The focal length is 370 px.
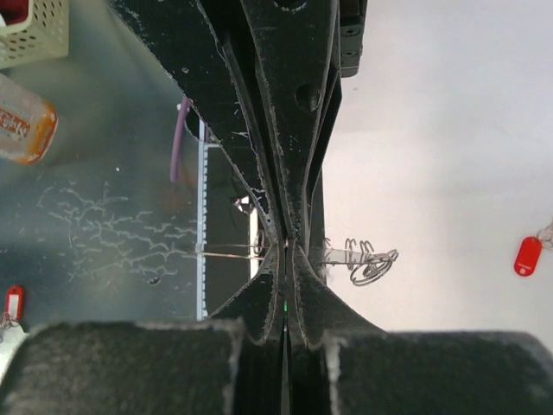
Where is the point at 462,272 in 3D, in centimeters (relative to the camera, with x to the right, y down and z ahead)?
(22.3, 7.8, 43.6)

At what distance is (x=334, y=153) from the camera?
0.487 metres

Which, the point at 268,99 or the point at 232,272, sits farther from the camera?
the point at 232,272

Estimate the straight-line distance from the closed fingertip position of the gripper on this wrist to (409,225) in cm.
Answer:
34.6

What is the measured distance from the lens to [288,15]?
0.282 ft

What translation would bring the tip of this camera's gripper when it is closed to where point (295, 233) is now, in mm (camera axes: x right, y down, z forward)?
(4, -6, 4)

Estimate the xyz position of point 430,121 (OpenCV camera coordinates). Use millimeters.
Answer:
(200, -111, 474)

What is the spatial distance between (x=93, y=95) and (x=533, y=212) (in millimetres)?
613

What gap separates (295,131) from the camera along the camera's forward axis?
119mm

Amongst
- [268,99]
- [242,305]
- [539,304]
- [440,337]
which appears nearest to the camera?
[440,337]

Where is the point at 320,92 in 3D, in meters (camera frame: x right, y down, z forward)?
(0.013, -0.033, 0.107)

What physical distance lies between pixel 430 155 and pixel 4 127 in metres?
0.533

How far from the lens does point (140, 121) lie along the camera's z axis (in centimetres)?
53.3

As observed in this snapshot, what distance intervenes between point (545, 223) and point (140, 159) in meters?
0.526

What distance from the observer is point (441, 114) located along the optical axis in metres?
0.473

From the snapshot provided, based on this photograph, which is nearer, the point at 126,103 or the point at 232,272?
the point at 232,272

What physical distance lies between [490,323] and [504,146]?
0.217m

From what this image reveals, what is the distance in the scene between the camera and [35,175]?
543 mm

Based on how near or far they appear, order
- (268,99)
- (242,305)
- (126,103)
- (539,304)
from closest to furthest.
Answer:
(242,305) < (268,99) < (539,304) < (126,103)

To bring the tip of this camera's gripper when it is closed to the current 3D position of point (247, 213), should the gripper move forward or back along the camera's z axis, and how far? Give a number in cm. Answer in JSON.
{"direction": "forward", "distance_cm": 33.6}

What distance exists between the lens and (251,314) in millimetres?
80

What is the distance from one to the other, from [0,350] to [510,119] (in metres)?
0.727

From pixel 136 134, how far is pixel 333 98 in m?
0.431

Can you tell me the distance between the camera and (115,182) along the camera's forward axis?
52.2cm

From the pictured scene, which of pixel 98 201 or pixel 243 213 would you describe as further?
pixel 98 201

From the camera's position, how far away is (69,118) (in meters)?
0.551

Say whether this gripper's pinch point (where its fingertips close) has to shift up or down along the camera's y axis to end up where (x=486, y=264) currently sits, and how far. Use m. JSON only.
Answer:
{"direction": "down", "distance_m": 0.051}
